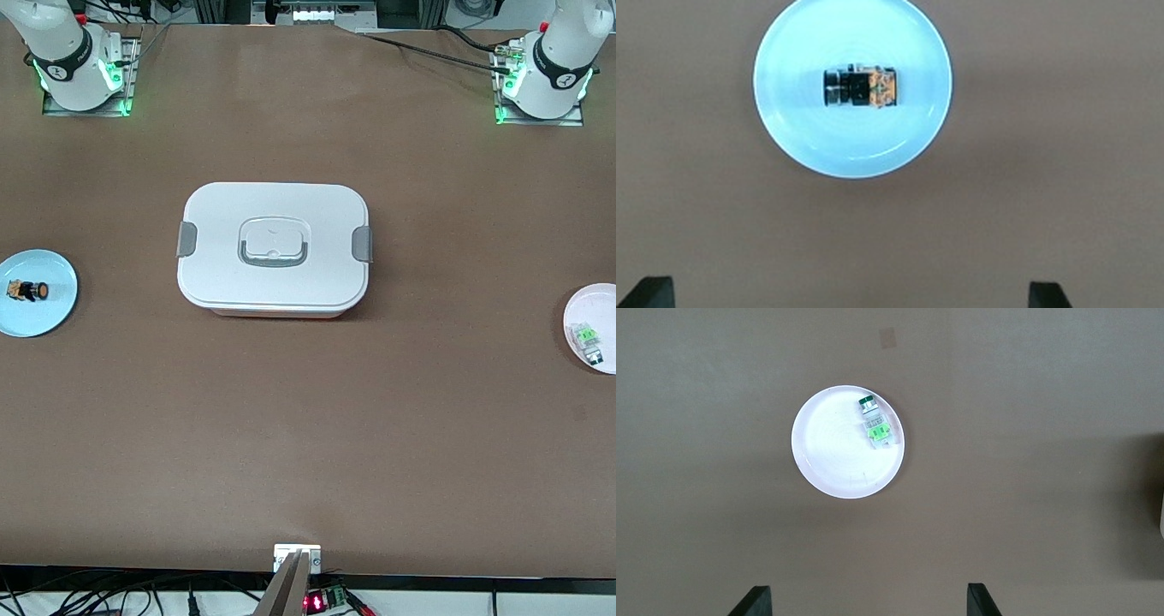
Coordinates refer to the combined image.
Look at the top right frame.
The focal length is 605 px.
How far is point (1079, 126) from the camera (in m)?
0.598
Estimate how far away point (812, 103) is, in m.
0.587
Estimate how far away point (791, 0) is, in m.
0.570
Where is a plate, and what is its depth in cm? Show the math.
Position in the image: (814, 130)
Endpoints: (753, 81), (951, 81)
Apparent span = 951 - 753 = 198 px
Real span: about 18.6 cm
Distance from the camera = focal length * real span / apparent span = 605 * 18.6 / 198 = 56.8 cm
